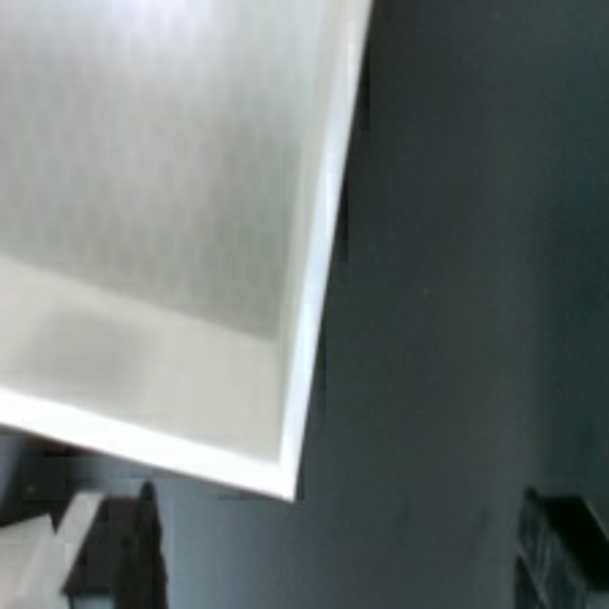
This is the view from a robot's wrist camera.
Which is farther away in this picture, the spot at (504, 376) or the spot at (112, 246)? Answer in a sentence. Given the spot at (504, 376) and the spot at (112, 246), the farther one from the lens is the spot at (504, 376).
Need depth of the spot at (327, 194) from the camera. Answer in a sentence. The distance between the lens and the spot at (327, 194) is 80 mm.
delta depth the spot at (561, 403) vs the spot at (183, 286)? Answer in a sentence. Relative to the spot at (183, 286), the spot at (561, 403) is further back by 24 mm.
